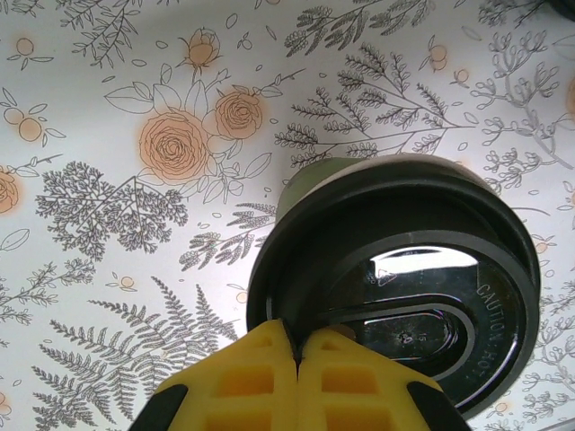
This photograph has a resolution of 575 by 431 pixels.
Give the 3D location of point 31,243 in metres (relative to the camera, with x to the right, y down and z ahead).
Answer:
(-0.156, 0.017, 0.209)

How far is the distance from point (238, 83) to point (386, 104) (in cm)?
8.7

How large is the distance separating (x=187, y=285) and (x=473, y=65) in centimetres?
22.2

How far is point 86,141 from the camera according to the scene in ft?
0.645

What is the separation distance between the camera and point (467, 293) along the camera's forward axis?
91mm

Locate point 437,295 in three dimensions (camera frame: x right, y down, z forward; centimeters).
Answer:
(3.8, 2.1, 9.1)

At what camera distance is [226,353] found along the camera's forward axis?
7.6cm

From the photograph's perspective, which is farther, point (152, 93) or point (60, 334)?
point (60, 334)

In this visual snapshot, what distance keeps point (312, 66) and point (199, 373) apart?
0.576 ft

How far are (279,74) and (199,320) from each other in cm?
16.3

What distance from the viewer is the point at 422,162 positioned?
0.092 metres

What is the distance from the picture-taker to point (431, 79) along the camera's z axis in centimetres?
20.5

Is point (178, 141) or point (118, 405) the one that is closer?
point (178, 141)

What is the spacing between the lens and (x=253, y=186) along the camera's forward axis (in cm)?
21.2

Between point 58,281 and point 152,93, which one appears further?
point 58,281

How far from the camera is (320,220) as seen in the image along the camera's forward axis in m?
0.092

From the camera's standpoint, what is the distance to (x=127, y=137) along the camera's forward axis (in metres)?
0.198

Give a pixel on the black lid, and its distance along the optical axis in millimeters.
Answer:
(404, 287), 90 millimeters
